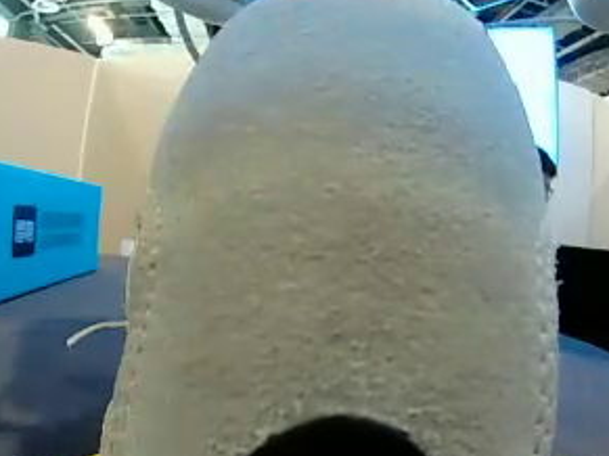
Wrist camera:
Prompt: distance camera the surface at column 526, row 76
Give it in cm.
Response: Approximately 162.8 cm.

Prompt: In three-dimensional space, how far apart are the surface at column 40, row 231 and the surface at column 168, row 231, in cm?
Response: Somewhere around 48.6 cm.

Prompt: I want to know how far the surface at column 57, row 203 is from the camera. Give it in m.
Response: It's roughly 0.500 m from the lens.

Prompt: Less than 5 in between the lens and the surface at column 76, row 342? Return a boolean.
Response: False

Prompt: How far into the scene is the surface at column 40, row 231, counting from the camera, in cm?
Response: Maybe 45.6 cm.

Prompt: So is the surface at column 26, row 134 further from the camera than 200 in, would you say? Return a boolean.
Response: False

